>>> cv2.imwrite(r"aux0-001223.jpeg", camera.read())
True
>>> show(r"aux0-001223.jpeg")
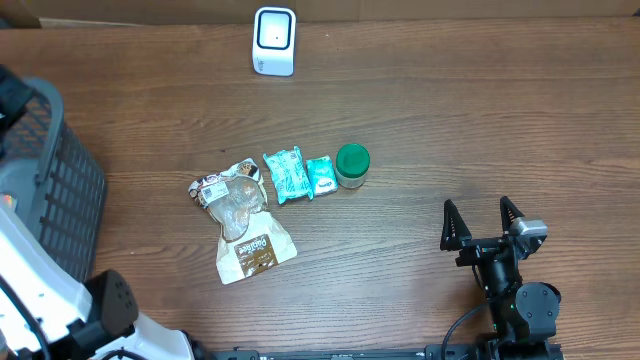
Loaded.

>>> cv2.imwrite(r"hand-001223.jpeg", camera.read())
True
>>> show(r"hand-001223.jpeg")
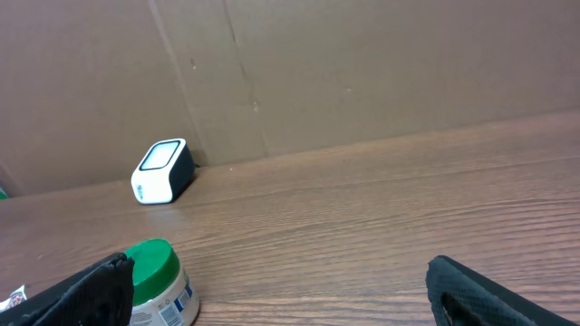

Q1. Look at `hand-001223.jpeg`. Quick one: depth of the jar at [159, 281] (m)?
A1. 0.270

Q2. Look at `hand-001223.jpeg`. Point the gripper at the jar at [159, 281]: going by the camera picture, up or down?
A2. down

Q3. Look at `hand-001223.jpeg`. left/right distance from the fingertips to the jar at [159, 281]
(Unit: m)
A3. left by 0.119

